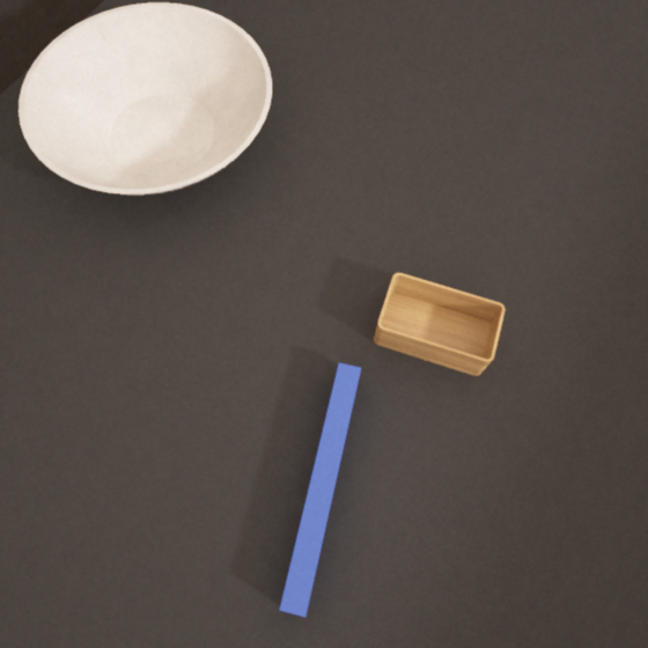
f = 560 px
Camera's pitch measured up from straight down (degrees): 23
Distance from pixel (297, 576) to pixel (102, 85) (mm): 346
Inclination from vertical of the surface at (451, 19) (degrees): 90
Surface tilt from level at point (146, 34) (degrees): 46
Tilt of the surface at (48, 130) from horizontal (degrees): 47
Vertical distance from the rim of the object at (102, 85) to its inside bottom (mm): 39
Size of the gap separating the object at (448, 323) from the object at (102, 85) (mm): 119
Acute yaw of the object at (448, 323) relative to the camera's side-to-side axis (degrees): 19
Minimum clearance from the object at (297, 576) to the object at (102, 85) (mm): 136
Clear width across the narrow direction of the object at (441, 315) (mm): 35
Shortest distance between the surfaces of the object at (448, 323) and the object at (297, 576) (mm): 24
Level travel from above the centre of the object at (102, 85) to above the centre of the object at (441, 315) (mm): 234
